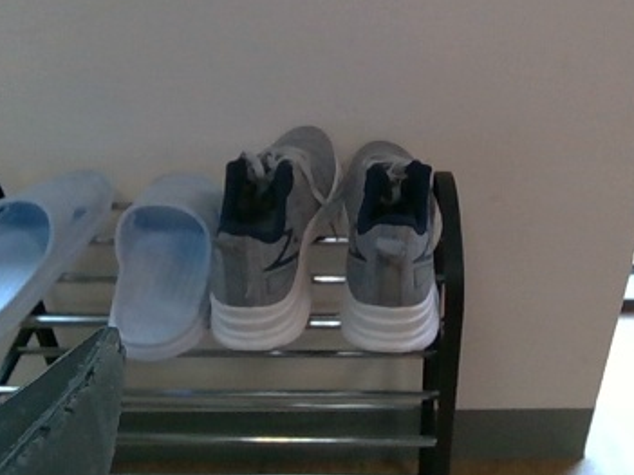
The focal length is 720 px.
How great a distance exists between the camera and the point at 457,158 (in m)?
0.641

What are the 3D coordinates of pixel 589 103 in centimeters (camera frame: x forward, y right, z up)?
(60.3, 23.6, 11.6)

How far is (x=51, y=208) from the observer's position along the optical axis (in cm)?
56.9

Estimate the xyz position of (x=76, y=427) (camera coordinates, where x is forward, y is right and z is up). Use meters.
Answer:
(0.087, -0.028, -0.022)

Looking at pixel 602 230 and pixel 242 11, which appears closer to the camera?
pixel 242 11

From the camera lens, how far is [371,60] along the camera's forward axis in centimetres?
58.5

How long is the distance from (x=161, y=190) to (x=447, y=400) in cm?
28.3

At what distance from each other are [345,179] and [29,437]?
53.3 centimetres

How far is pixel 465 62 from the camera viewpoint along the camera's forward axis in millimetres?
583

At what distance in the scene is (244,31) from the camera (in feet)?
1.899

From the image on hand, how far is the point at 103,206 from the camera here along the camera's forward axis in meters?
0.628

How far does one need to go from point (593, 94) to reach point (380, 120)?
0.605 feet

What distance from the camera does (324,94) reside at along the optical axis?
23.87 inches

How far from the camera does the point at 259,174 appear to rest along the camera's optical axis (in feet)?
1.617

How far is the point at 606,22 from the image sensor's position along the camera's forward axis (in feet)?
1.828

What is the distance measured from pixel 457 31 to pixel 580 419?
0.534 metres

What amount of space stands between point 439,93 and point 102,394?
543 millimetres

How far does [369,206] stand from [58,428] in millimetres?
432

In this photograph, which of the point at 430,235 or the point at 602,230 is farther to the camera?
the point at 602,230

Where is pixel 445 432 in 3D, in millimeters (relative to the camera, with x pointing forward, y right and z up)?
(600, 107, -161)
